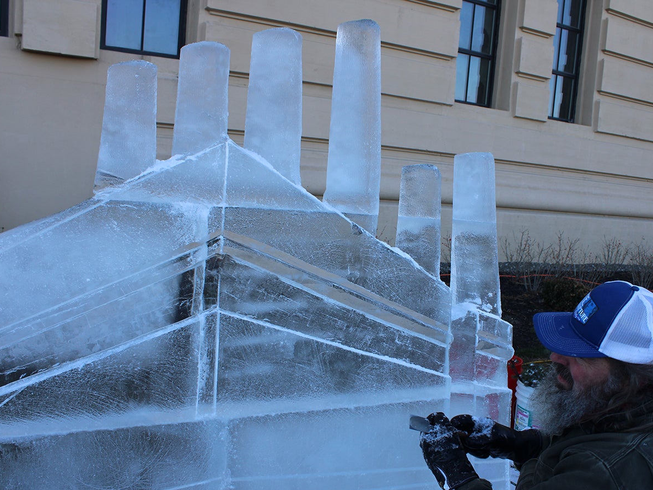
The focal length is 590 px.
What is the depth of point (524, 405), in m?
3.094
